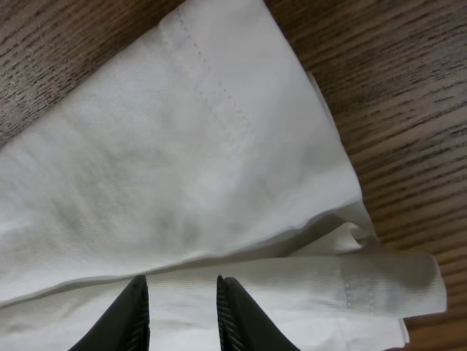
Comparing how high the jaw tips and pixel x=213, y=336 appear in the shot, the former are higher.
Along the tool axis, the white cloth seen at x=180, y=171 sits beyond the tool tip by 29 mm.
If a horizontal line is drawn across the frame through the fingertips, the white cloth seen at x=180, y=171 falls above it.
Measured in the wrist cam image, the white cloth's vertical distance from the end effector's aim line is 26 mm up.
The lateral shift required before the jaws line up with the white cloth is 3 mm left.
